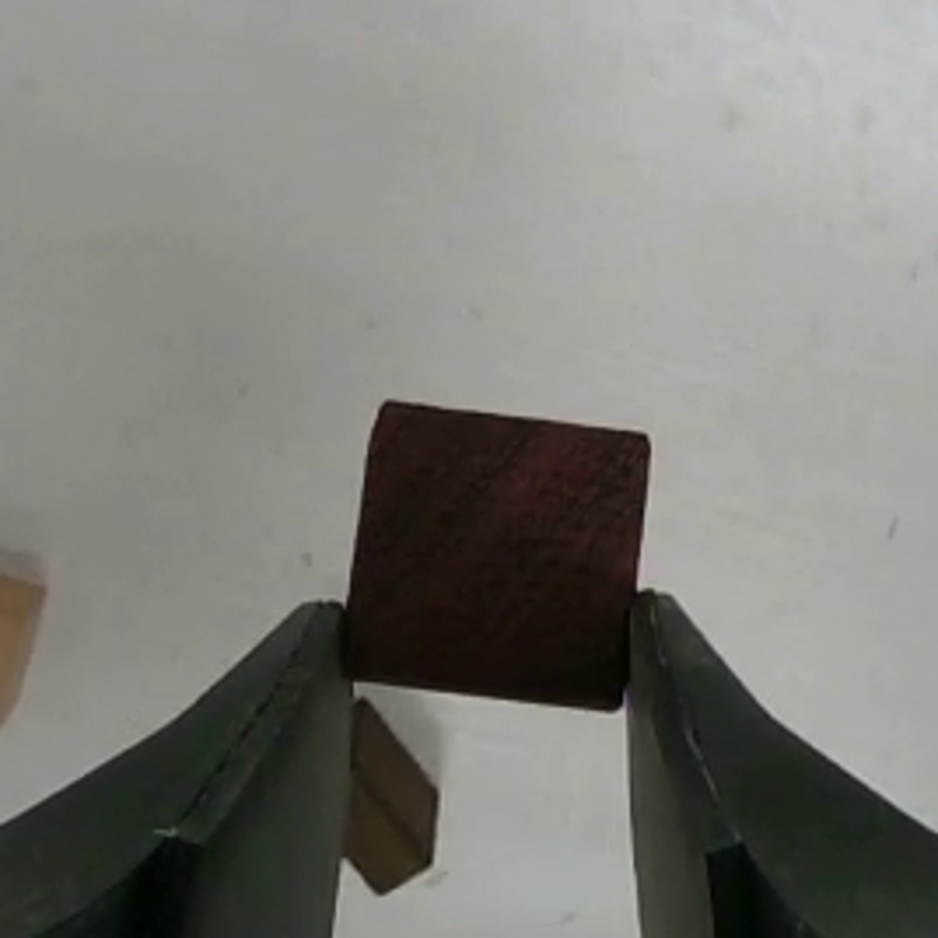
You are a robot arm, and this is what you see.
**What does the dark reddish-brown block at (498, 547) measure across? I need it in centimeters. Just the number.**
2.9

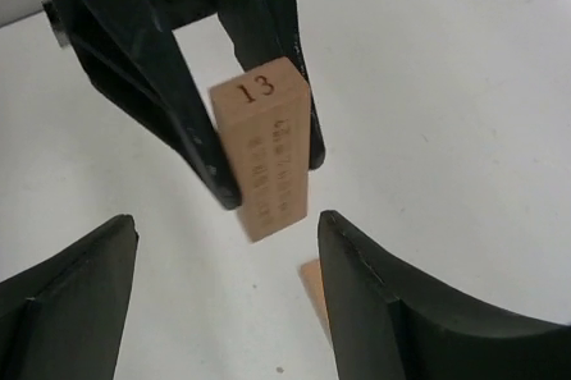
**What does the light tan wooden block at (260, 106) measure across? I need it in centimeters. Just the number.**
2.5

